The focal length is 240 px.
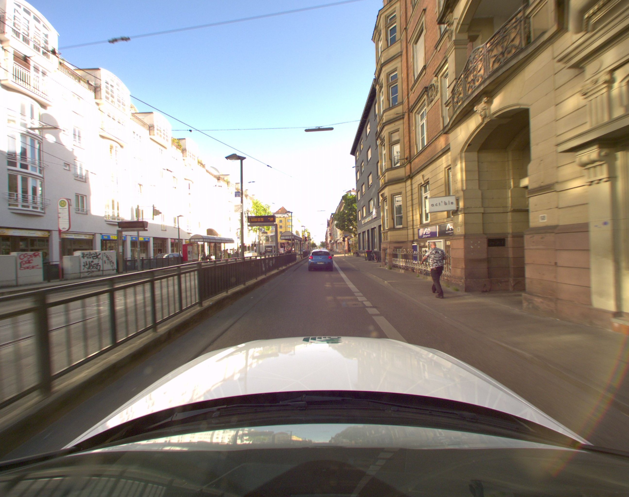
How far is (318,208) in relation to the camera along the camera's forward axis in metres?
44.1

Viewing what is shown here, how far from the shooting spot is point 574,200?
171 inches

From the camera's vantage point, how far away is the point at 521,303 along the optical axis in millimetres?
5409

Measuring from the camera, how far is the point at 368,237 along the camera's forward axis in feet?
89.6

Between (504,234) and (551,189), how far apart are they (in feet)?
11.5

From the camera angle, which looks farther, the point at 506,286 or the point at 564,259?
the point at 506,286

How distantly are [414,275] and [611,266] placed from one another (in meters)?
7.77

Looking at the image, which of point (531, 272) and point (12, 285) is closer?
point (531, 272)

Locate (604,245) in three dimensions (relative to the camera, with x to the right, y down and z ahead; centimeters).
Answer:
(462, -2, 381)

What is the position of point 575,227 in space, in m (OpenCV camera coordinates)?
(4.71, -0.35, 4.32)

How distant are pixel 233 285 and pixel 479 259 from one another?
778 centimetres

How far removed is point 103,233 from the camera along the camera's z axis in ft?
70.9

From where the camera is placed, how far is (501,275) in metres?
7.72

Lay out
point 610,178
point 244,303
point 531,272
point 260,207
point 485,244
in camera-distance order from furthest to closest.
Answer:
1. point 260,207
2. point 485,244
3. point 244,303
4. point 531,272
5. point 610,178

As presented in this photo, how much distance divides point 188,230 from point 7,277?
27731 millimetres

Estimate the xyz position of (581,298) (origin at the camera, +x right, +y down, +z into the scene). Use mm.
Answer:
(4671, 898, 4185)

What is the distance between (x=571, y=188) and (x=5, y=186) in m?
26.9

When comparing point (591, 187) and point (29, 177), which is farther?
point (29, 177)

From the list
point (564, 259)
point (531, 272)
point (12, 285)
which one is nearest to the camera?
point (564, 259)

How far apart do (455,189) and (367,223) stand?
1914 cm

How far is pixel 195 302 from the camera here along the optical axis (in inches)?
215

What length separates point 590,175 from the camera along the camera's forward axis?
13.0ft

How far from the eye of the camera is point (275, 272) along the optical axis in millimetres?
12253
